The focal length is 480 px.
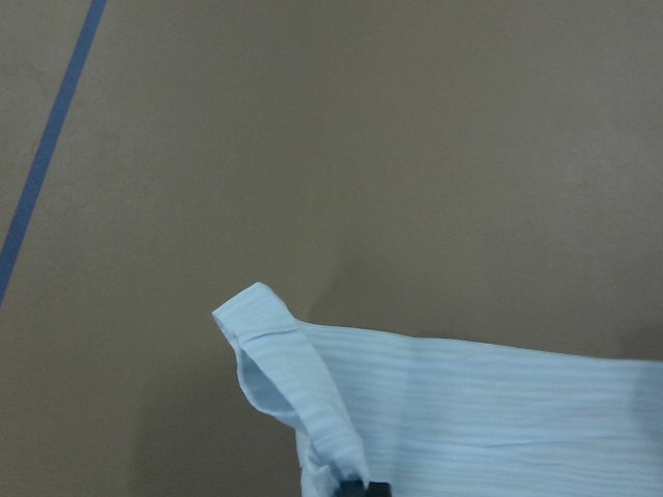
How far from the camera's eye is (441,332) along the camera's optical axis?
0.247 metres

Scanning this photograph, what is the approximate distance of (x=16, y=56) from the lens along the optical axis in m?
0.307

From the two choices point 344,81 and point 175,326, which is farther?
point 344,81

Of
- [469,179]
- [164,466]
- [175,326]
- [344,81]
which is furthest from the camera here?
[344,81]

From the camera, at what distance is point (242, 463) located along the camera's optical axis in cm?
22.7

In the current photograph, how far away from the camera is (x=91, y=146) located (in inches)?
11.20

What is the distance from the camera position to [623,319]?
250mm

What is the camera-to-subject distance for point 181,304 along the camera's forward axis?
25.2 cm

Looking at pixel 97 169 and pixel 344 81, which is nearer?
pixel 97 169

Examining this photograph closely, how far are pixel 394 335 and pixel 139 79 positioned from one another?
221mm

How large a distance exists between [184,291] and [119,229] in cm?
5.3

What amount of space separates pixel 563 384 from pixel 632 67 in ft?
0.693

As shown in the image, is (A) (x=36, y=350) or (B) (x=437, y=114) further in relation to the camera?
(B) (x=437, y=114)

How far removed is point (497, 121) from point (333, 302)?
0.494 ft

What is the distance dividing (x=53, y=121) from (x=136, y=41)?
0.242 feet

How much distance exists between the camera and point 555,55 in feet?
1.017

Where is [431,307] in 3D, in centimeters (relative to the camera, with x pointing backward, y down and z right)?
(-25.2, 2.9, 5.2)

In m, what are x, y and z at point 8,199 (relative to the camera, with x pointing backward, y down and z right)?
(-0.273, -0.030, -0.184)

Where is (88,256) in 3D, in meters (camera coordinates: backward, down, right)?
(-0.261, 0.003, -0.132)

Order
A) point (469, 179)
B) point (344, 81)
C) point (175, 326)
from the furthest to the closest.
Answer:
point (344, 81) → point (469, 179) → point (175, 326)

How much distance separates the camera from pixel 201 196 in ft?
0.897

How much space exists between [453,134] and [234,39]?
15.3 centimetres

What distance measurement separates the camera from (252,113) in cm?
29.3
